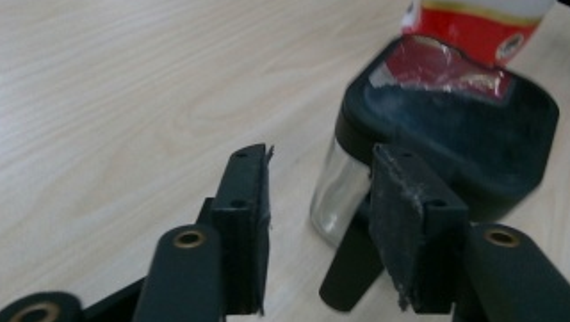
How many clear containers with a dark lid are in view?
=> Just one
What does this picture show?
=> A black two-fingered gripper is reaching toward a clear container with a dark lid on a pale wood-grain surface, with a red and white item partly visible behind it.
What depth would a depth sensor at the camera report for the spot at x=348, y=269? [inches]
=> 6.3 in
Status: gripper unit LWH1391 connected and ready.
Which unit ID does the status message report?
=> The status message reports unit LWH1391.
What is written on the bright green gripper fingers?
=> The gripper fingers are black, not green.
